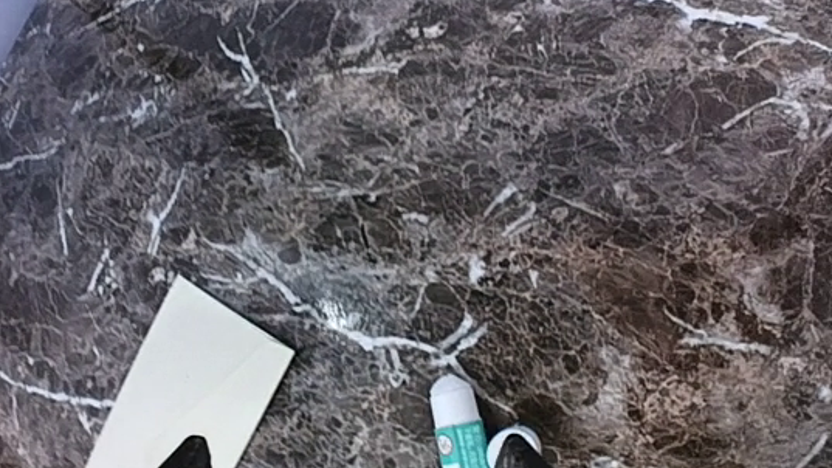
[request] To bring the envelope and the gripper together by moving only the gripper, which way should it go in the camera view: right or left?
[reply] Left.
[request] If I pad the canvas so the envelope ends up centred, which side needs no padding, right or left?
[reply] Right.
